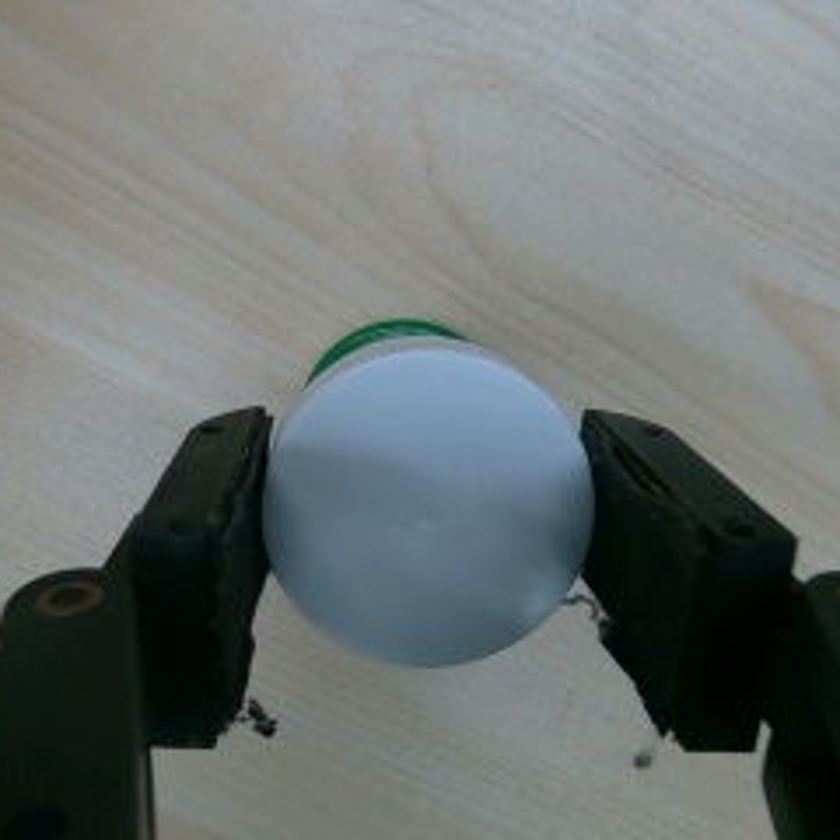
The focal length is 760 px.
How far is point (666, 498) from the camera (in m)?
0.076
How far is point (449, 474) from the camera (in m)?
0.083
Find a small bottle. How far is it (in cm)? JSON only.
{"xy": [425, 484], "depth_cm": 8.3}
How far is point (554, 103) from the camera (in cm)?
13.3
